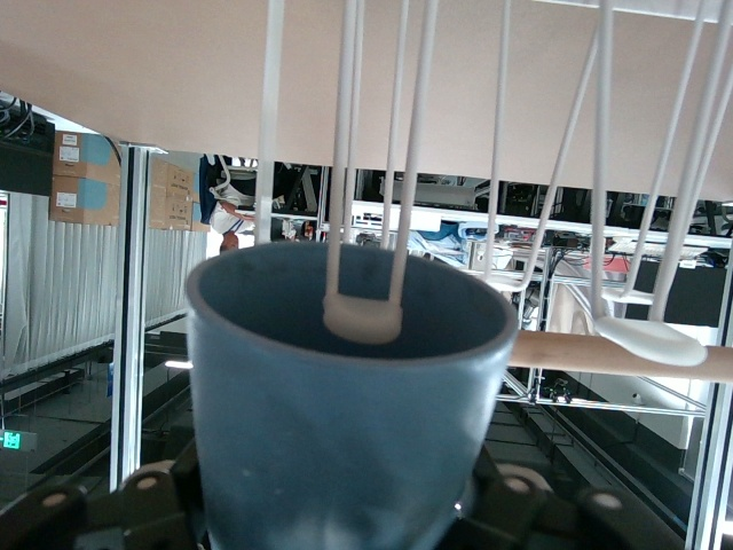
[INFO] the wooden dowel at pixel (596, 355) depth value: 6.1 in
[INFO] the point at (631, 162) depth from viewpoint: 22.9 in
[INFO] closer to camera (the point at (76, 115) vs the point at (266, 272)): The point at (266, 272)
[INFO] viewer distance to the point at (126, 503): 4.0 in
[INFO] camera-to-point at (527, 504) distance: 4.0 in
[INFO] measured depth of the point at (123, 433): 32.3 in
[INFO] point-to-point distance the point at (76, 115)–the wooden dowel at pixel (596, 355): 28.2 in
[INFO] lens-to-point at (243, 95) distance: 17.9 in
